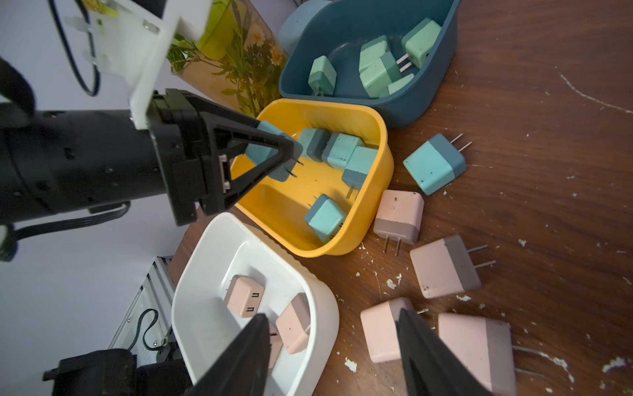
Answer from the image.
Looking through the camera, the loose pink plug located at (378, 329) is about 20.0 centimetres away.
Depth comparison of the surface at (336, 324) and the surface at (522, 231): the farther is the surface at (336, 324).
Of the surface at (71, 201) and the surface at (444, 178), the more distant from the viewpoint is the surface at (444, 178).
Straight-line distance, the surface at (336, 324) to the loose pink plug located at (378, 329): 5.3 centimetres.
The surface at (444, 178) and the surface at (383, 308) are 13.1 centimetres apart.
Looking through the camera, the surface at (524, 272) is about 18.0 centimetres away.
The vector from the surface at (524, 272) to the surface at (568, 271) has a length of 2.6 centimetres.
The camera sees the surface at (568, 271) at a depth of 16.6 centimetres.
